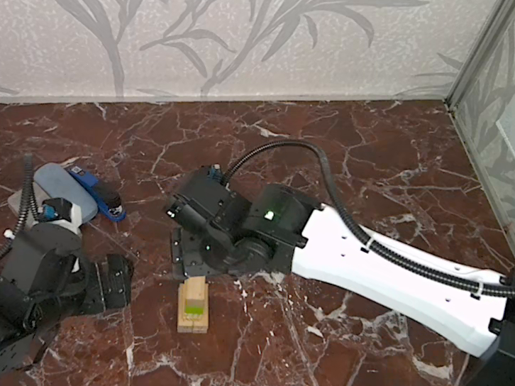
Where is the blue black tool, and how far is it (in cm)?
(108, 201), 101.2 cm
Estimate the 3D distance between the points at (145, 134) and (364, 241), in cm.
75.0
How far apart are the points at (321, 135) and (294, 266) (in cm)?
70.2
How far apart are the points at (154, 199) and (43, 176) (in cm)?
23.3
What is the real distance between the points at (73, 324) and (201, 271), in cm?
34.2
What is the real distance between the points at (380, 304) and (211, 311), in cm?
44.4
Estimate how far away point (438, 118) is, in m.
1.220
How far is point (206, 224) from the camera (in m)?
0.581
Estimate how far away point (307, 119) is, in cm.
121.2
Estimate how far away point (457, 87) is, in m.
1.239
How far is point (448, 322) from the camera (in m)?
0.461
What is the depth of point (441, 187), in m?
1.088
